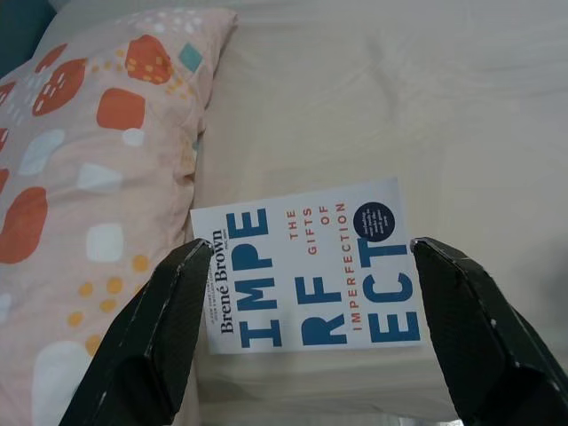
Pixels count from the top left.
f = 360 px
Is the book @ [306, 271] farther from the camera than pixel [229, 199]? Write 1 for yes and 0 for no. 0
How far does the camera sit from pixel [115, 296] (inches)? 12.5 in
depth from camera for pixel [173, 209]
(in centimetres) 38.1 cm
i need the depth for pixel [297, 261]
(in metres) 0.338 m
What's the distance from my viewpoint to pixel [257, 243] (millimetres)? 349 mm
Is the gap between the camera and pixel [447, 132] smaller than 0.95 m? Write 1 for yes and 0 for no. 1
